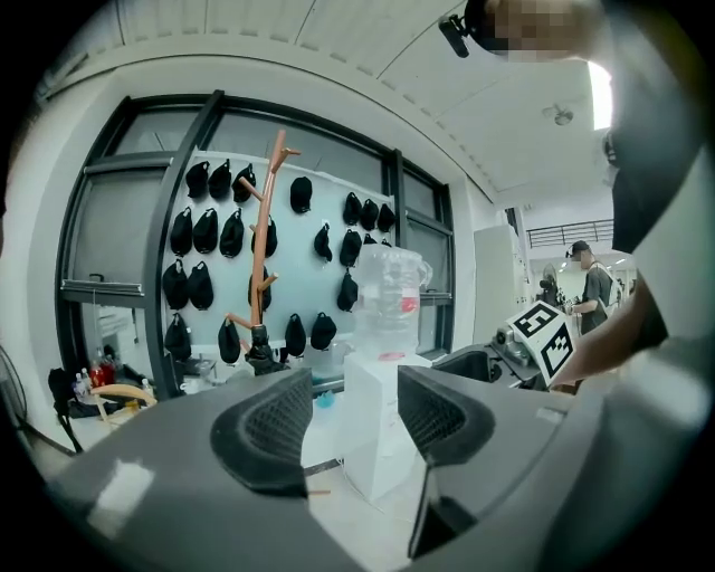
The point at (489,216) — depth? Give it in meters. 2.240 m
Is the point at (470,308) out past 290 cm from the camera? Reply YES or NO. NO
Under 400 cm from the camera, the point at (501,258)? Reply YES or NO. YES
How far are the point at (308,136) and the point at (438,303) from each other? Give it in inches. 80.9 in
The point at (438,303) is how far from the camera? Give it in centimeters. 174.0 cm
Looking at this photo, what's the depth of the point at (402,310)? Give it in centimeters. 62.1 cm
